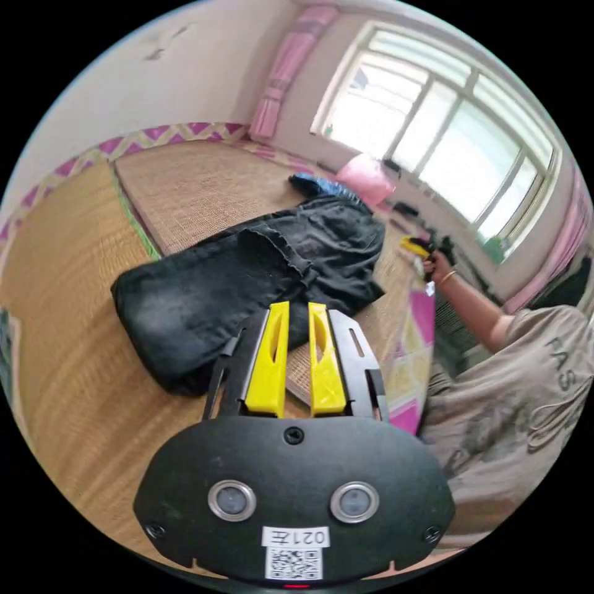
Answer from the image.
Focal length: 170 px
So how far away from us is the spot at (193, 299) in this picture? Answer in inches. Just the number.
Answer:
12.0
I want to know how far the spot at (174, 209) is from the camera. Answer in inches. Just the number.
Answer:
18.7
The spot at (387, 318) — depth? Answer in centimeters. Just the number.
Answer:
50.8
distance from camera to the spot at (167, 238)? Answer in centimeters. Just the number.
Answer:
38.5
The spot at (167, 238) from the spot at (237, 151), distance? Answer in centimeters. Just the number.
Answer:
155.2
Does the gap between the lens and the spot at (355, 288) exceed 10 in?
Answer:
Yes.
